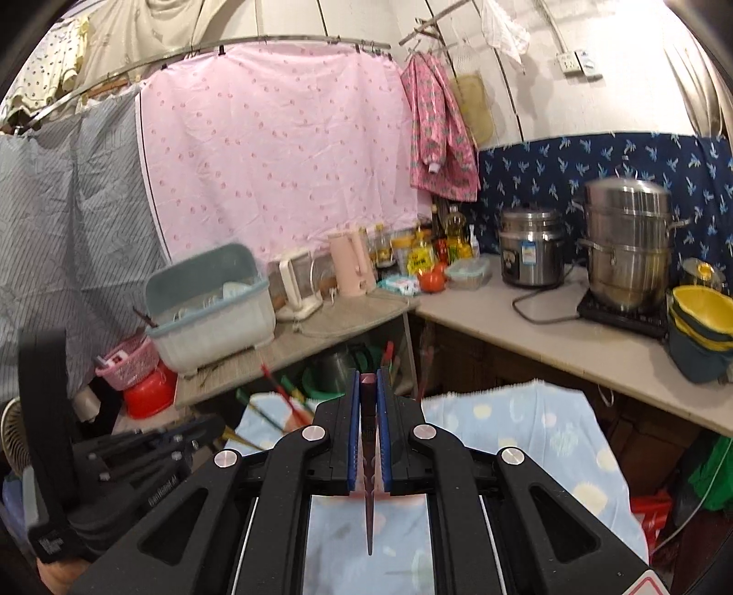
<question>What is the Euclidean distance between the point at [490, 472] and the point at [141, 323], in centimetres? Digits only.</question>
<answer>113.0</answer>
<question>is the point at [490, 472] nearer to camera compared to the point at [396, 277]
Answer yes or no.</question>
<answer>yes</answer>
<question>Is the point at [493, 232] nearer the camera than the point at [141, 323], or is it the reverse?</question>
<answer>point at [141, 323]</answer>
<question>How far into the scene is the point at [378, 250], counting from the camera, in centimetres? Digits only.</question>
<answer>123.5</answer>
<question>Are the camera and the point at [255, 435] separated by more than 70cm? Answer yes or no.</question>
<answer>no</answer>
<question>what depth is the point at [281, 413] at
[centimetres] Digits only.</question>
<answer>56.6</answer>
<question>How much distance lies between the point at [255, 435] and the point at [281, 413], point to point, in centimetres? Digits only.</question>
<answer>7.5</answer>
